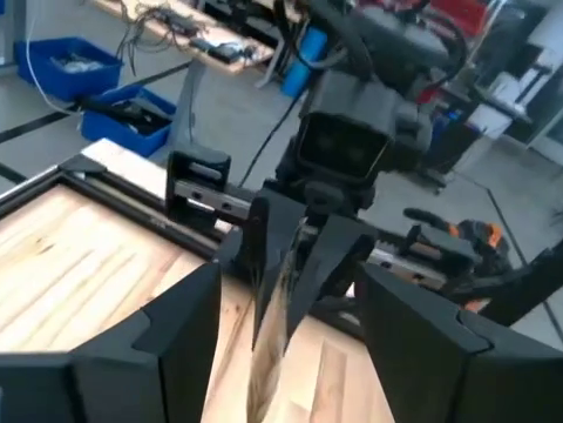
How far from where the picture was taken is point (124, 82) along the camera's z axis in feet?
9.23

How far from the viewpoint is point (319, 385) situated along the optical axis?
0.56m

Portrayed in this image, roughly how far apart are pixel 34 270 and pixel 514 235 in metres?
4.17

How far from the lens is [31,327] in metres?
0.44

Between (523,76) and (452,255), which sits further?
(523,76)

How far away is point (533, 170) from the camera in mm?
5179

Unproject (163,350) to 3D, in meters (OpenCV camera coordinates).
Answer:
(-0.019, 0.022, 0.059)

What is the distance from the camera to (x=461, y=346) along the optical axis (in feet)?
0.20

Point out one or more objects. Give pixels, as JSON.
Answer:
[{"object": "sachet", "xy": [269, 317]}]

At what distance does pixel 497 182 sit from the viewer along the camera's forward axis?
4879 millimetres

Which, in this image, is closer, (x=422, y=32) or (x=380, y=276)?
(x=380, y=276)

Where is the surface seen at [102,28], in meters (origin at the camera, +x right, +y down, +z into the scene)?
(-1.582, -1.611, 3.240)

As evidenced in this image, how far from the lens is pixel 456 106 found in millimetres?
3657

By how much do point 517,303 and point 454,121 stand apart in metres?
3.58

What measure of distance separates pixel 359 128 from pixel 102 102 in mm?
2255

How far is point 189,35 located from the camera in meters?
1.79

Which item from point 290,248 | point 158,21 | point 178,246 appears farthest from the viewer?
point 158,21

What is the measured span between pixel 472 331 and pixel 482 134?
13.803 ft
